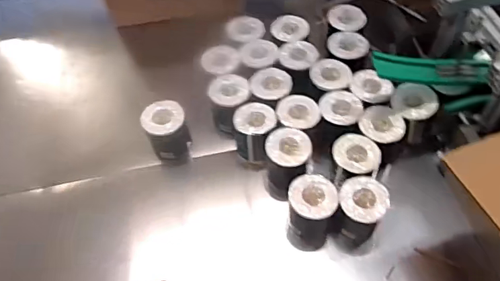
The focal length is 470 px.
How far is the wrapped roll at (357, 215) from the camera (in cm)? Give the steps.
Edge pixels: (361, 175), (361, 255)
Physical span ~ 16.2 cm
Span in pixels = 255 - 175 = 80 px
Depth = focal length * physical span / span in pixels = 470 * 16.2 / 80 = 95.2 cm
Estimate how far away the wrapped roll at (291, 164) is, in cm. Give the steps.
Edge pixels: (285, 126), (285, 200)
Physical span ~ 16.2 cm
Span in pixels = 200 - 126 = 74 px
Depth = focal length * physical span / span in pixels = 470 * 16.2 / 74 = 102.9 cm
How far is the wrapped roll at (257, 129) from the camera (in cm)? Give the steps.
Edge pixels: (255, 102), (255, 163)
Physical span ~ 13.9 cm
Span in pixels = 163 - 102 = 61 px
Depth = focal length * physical span / span in pixels = 470 * 13.9 / 61 = 107.1 cm
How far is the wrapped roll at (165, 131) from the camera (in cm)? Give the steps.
Edge pixels: (167, 99), (167, 162)
Physical span ~ 14.8 cm
Span in pixels = 162 - 99 = 63 px
Depth = focal length * physical span / span in pixels = 470 * 14.8 / 63 = 110.4 cm
